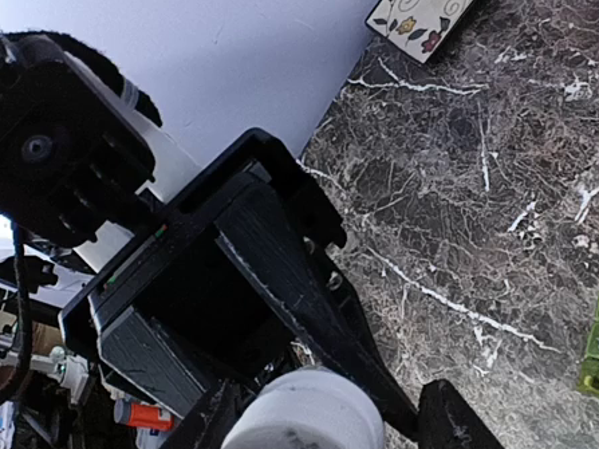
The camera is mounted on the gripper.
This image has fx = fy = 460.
Q: The white cap at column 311, row 433: nearer than 8 cm to the end effector's fingertips?
(A) Yes (B) No
A: (A)
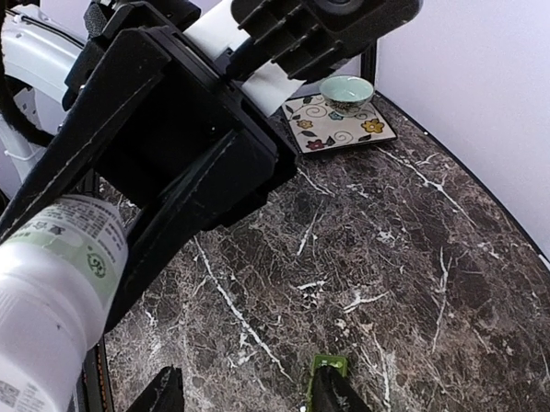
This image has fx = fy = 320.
Q: The white cap at column 20, row 356: nearer than 6 cm to the end effector's fingertips?
(A) No (B) Yes
A: (A)
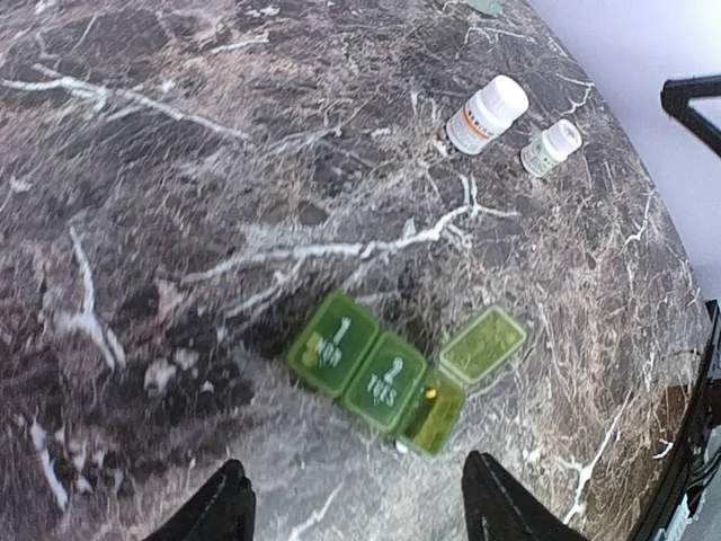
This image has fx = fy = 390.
Q: The small white vial at column 489, row 113: nearer than 13 cm to the end effector's fingertips?
(A) Yes (B) No
A: (B)
